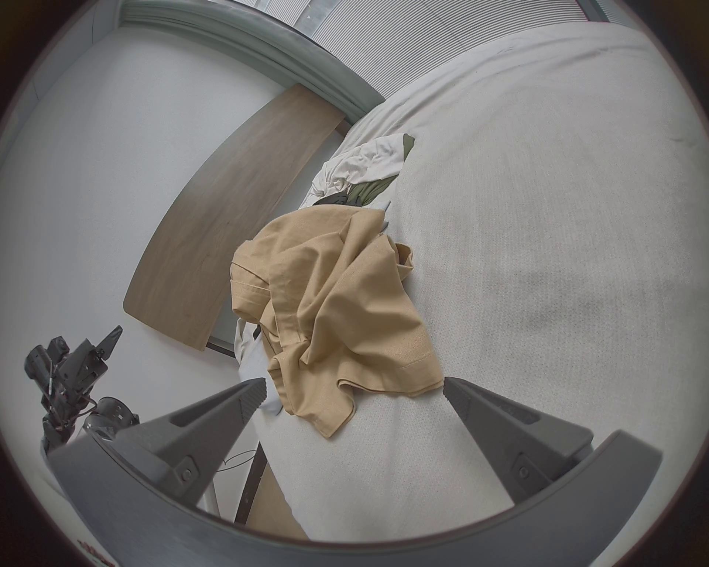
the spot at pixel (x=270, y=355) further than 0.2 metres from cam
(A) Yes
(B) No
A
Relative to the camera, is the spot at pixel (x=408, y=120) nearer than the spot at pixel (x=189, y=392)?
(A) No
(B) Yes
B
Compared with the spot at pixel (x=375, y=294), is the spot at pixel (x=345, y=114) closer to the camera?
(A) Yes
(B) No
B
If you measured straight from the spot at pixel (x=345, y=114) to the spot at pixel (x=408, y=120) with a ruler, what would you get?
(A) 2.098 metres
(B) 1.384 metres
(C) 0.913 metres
C
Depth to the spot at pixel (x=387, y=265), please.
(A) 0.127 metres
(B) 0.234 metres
A
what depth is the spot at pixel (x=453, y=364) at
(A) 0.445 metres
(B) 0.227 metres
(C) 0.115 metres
C
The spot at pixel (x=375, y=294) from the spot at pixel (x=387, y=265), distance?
0.021 metres.
